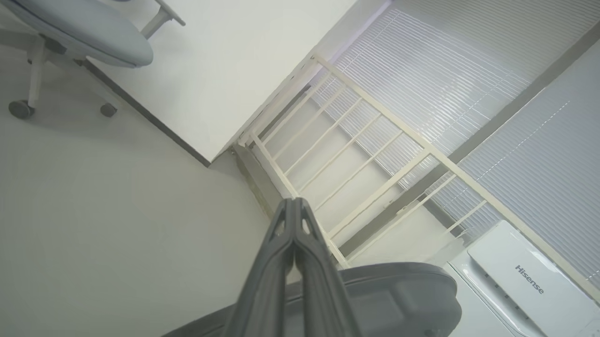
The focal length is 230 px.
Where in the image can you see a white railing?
(423, 156)

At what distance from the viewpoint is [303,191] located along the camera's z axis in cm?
143.5

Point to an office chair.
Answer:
(79,32)
